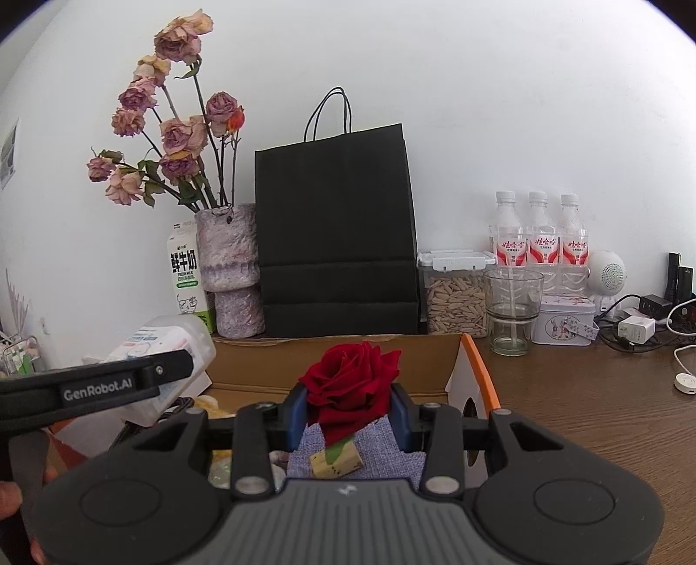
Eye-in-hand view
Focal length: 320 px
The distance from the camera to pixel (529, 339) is 39.3 cm.
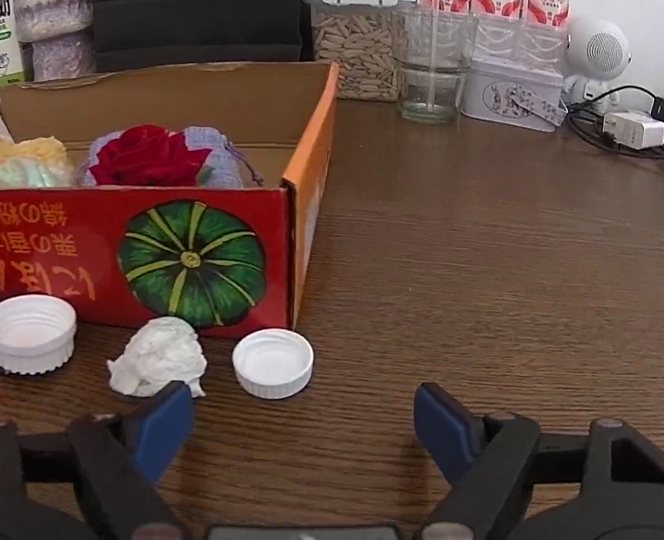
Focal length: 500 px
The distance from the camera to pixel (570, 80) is 52.0 cm.
